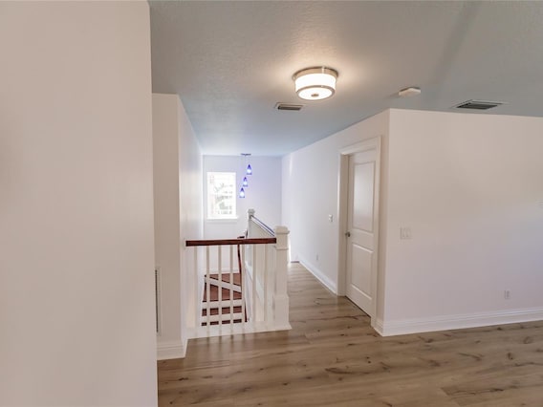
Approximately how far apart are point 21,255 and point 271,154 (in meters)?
5.98

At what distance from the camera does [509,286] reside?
3024 mm

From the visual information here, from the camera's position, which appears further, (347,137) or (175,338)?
(347,137)

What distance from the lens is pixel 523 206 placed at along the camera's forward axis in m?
3.02

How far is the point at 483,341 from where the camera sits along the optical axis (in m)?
2.66

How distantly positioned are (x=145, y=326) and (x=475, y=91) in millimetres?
2915

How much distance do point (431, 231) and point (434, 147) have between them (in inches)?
35.8

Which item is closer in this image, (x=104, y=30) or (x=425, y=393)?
(x=104, y=30)

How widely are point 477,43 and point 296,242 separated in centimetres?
470

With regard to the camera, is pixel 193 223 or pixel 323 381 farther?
pixel 193 223

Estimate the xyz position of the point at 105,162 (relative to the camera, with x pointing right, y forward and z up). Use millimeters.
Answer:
(-550, 831, 134)

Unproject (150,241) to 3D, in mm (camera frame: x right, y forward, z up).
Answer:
(-589, 1223, -184)

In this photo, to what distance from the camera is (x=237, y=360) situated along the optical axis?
7.56 ft

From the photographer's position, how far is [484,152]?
2.87 metres

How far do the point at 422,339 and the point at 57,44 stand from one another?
3458 mm

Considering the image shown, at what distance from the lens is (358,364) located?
89.7 inches

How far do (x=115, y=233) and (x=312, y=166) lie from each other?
419 cm

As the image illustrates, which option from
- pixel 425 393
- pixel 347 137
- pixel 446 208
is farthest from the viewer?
pixel 347 137

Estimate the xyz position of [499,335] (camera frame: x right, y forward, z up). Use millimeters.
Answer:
(2453, 2773, -1428)

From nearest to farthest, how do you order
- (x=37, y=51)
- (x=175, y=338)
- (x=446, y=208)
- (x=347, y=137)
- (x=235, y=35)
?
(x=37, y=51)
(x=235, y=35)
(x=175, y=338)
(x=446, y=208)
(x=347, y=137)

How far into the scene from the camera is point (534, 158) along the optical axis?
303 centimetres

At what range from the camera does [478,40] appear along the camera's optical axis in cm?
142

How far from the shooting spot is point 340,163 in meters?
3.68
